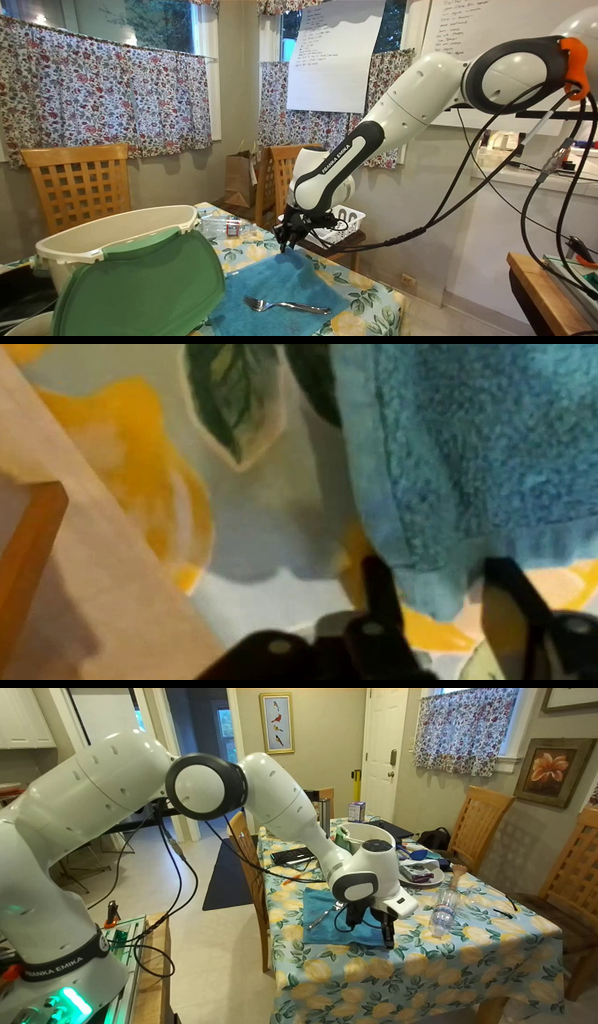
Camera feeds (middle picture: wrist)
Of the point at (525, 677) and the point at (183, 568), the camera is closer to the point at (525, 677).
The distance from the point at (421, 653) to the point at (183, 568) is 0.074 m.
From the camera's viewpoint, the farther of the point at (336, 371) and the point at (559, 544) is the point at (559, 544).
